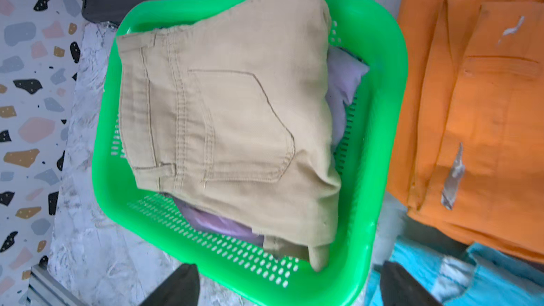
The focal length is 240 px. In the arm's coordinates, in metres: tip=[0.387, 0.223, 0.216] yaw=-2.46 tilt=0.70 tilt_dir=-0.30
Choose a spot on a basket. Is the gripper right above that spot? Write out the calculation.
Basket: pixel (306, 295)
Spot straight below the gripper: (349, 220)
Gap right in the image ~ -0.036 m
Gap up in the image ~ -0.061 m
Image right, in the arm's axes = (cos(yaw), sin(yaw)) = (cos(-2.46), sin(-2.46)) = (-0.777, -0.630)
Image up, in the arm's axes = (-sin(yaw), cos(yaw)) = (0.630, -0.777)
Move = gap right * image right + gap up * image up = -0.036 * (-0.777, -0.630) + (-0.061) * (0.630, -0.777) = (-0.010, 0.070) m
New position = tip + move = (0.387, 0.223) + (-0.010, 0.070) = (0.377, 0.293) m
Distance to move = sqrt((-0.010)**2 + 0.070**2) = 0.071 m
Lined up (within 0.02 m)? 0.071 >= 0.02, so no
